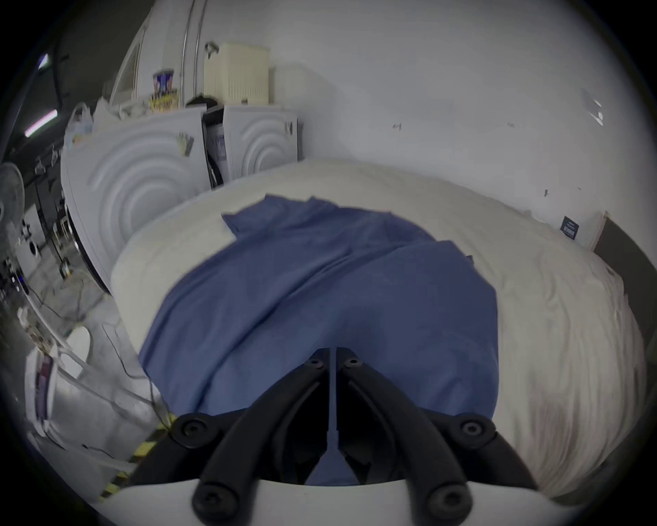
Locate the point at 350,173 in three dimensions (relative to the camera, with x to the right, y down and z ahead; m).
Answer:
(0.083, -0.343, 0.689)

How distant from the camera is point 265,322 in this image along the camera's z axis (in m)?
0.185

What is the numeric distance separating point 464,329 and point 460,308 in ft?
0.086

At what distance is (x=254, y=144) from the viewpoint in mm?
776

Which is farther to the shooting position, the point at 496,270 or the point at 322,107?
the point at 322,107

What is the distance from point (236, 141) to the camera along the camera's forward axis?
26.72 inches

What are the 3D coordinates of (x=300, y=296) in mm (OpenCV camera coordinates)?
(-30, 35, 205)

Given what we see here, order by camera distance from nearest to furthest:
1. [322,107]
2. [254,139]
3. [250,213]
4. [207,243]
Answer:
1. [207,243]
2. [250,213]
3. [254,139]
4. [322,107]

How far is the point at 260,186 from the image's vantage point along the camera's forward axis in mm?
540

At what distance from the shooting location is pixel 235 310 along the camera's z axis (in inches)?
7.49

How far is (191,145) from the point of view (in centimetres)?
50.5

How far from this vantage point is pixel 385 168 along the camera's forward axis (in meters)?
0.864

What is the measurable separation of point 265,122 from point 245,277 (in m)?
0.929

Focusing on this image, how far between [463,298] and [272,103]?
1.621 m

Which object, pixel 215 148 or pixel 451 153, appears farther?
pixel 451 153

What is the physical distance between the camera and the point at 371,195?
48.8 cm

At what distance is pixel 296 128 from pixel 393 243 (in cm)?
113.0

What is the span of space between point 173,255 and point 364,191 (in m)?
0.480

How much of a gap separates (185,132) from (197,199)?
29.3cm

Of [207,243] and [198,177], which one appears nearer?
[207,243]

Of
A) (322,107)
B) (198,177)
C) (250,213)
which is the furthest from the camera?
(322,107)

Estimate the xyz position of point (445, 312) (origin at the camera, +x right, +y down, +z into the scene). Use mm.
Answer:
(124, 52, 179)

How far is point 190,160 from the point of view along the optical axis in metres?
0.531
